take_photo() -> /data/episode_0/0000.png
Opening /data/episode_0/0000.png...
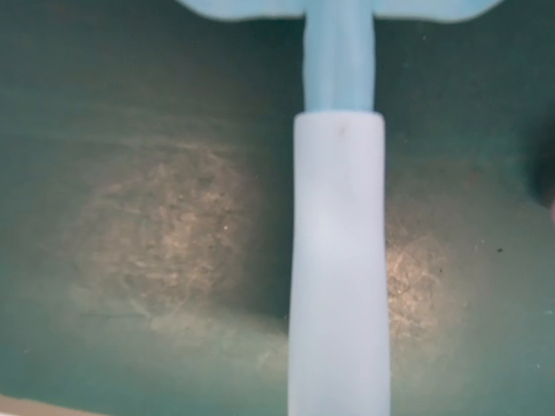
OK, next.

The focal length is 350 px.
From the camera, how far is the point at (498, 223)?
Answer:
4.5 inches.
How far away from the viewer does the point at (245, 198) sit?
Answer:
4.6 inches.
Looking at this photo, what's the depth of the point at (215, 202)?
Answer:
4.6 inches.
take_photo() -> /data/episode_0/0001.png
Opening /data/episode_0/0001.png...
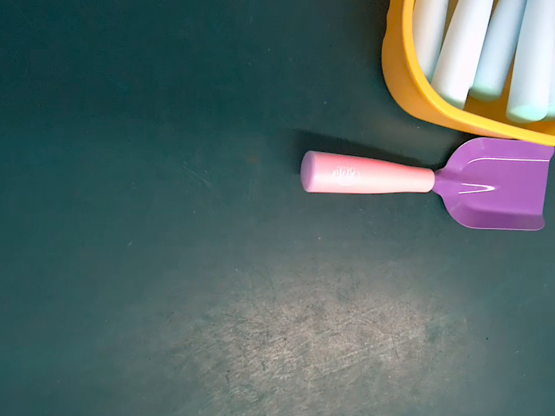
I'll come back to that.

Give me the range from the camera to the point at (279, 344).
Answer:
10.7 inches.
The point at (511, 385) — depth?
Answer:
11.6 inches.
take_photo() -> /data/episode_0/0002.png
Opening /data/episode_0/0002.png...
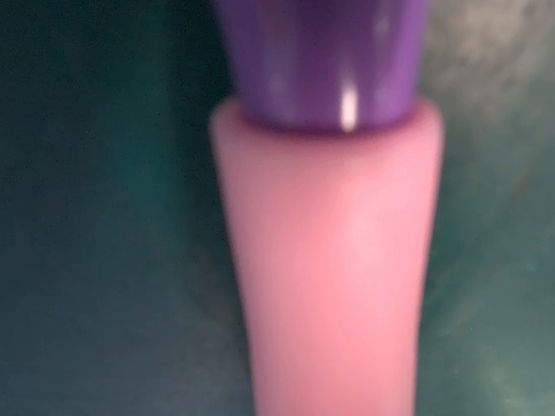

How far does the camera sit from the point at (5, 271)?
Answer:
2.4 inches.
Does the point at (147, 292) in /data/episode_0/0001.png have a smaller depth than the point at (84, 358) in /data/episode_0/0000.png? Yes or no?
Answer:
No.
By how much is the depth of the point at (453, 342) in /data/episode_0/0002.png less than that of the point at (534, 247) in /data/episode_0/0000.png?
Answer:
1.8 inches.
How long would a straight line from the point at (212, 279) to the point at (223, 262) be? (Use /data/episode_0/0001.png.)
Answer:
0.6 inches.
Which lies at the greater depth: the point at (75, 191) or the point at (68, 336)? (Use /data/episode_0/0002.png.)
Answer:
The point at (68, 336).
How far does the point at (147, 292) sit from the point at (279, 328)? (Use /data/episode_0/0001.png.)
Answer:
3.9 inches.
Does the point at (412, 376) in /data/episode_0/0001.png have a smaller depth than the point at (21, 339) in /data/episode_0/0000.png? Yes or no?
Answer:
No.
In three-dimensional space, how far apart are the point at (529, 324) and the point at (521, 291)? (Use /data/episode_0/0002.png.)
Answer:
0.6 inches.
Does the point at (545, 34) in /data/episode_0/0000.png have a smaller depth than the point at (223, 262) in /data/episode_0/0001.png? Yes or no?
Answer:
Yes.
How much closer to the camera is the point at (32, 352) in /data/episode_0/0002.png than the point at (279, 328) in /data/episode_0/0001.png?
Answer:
7.7 inches.
